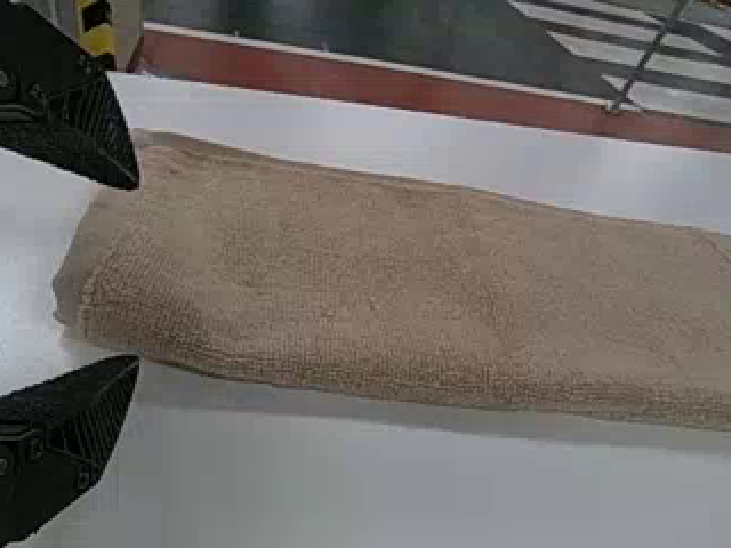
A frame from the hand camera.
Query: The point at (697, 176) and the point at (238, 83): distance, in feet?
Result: Best guess: 7.0 ft.
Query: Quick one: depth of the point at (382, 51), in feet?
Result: It's 10.1 ft away.
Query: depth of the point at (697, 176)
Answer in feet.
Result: Looks like 1.6 ft.
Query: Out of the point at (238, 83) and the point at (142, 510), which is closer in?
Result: The closer one is the point at (142, 510).
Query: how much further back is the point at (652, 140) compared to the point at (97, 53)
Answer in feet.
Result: 4.1 ft, approximately.
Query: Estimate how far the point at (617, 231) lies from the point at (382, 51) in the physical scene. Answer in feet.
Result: 10.0 ft
